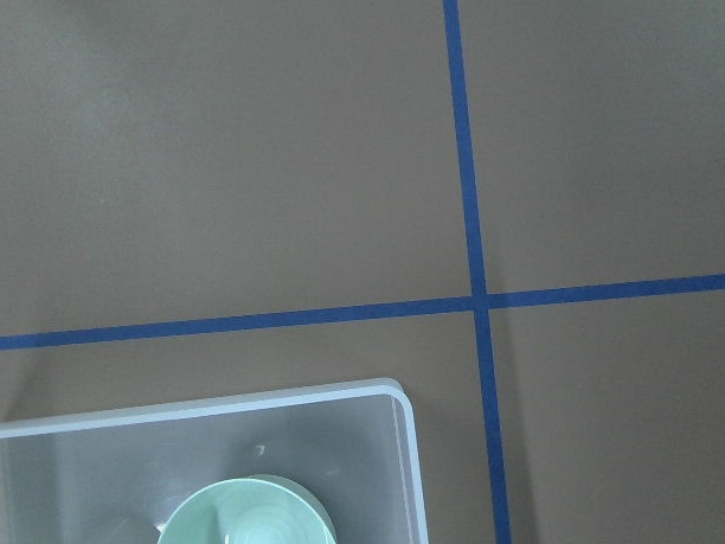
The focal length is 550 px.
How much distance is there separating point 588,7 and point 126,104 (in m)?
0.338

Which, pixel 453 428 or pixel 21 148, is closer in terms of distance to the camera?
pixel 453 428

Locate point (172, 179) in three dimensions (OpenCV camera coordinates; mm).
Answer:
(-139, -68, 404)

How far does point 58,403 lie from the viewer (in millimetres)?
405

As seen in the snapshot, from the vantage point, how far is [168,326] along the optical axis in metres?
0.399

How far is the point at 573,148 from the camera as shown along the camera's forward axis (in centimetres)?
37.5

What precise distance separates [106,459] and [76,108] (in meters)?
0.260

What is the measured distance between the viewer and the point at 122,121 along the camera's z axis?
410mm

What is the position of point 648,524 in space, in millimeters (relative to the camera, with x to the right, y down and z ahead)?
(187, 165, 358)

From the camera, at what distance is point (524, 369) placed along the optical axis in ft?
1.219

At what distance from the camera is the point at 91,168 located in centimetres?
41.1

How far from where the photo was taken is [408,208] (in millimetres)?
385

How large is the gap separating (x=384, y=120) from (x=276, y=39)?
100 mm

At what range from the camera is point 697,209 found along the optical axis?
36.5 cm

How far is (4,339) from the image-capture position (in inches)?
16.20

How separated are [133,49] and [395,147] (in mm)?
211

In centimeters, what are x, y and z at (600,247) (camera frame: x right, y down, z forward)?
(16.0, -1.7, 37.0)

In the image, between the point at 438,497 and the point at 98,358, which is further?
the point at 98,358

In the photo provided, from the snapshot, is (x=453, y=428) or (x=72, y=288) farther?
(x=72, y=288)

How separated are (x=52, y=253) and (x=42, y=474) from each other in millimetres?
162

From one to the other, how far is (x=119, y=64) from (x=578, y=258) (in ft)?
1.186
